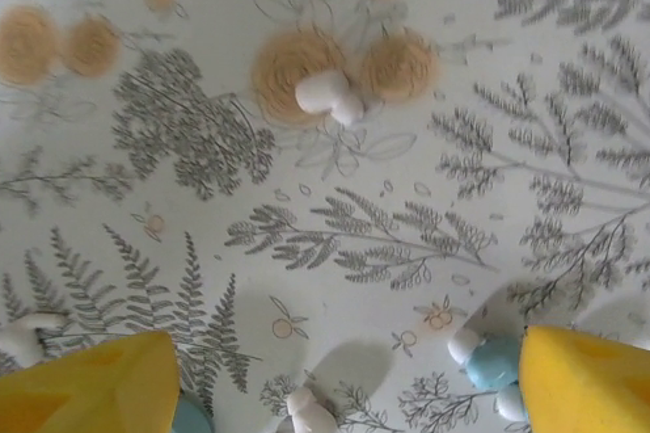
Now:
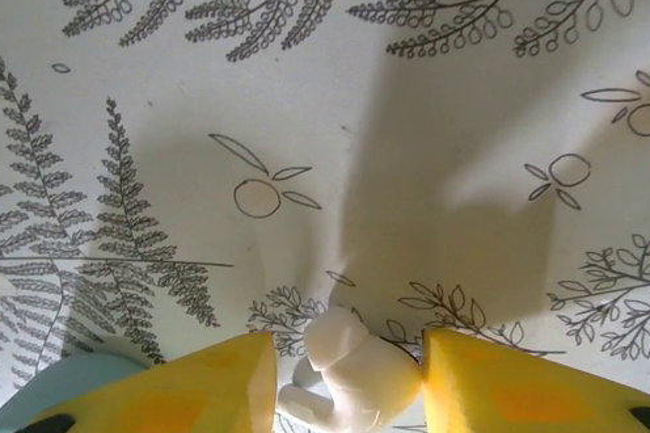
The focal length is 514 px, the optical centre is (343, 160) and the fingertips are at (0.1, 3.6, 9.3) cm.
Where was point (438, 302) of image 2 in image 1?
[350, 394]
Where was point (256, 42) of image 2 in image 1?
[297, 264]
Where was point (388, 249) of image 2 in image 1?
[333, 363]
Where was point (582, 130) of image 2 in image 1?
[413, 322]
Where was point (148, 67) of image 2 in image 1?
[253, 264]
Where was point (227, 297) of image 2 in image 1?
[255, 376]
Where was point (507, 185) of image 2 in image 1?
[384, 341]
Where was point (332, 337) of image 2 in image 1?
[300, 397]
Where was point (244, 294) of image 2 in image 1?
[263, 376]
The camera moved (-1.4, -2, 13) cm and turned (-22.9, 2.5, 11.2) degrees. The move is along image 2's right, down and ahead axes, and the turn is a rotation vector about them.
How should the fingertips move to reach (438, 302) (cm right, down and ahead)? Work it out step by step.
Match in image 1: (350, 394)
Lens distortion: small
With the camera's turn undone = (350, 394) rotated by (22.9, -2.5, -11.2) degrees = (350, 172)
Shift in y = 172 - 302 = -130 px
Pixels from centre = 172 - 160 = 12 px
Depth = (focal length · move down - pixels from centre · move ahead) / shift = (514 · (-2) - 12 · 13) / (-130) = (-1028 - 156) / (-130) = -1184 / (-130) = 9.1 cm
Right of the camera = (x - centre x) · depth / focal length = (438 - 343) · 9.1 / 514 = 1.7 cm
Down from the camera = (y - centre y) · depth / focal length = (302 - 160) · 9.1 / 514 = 2.5 cm
Offset = (right, down, depth) - fingertips = (1.7, 2.5, 9.1) - (0.1, 3.6, 9.3) = (1.6, -1.1, -0.2) cm
Would the fingertips close on that exact spot? yes
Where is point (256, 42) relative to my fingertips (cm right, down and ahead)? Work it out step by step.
Match in image 1: (297, 264)
Lens distortion: small
With the camera's turn undone = (297, 264) rotated by (22.9, -2.5, -11.2) degrees = (275, 66)
Shift in y = 66 - 42 = 24 px
Pixels from centre = 66 - 160 = -94 px
Depth = (focal length · move down - pixels from centre · move ahead) / shift = (514 · (-2) - (-94) · 13) / 24 = (-1028 - (-1222)) / 24 = 194 / 24 = 8.1 cm
Right of the camera = (x - centre x) · depth / focal length = (256 - 343) · 8.1 / 514 = -1.4 cm
Down from the camera = (y - centre y) · depth / focal length = (42 - 160) · 8.1 / 514 = -1.9 cm
Offset = (right, down, depth) - fingertips = (-1.4, -1.9, 8.1) - (0.1, 3.6, 9.3) = (-1.5, -5.5, -1.2) cm
Would the fingertips close on that exact spot? no
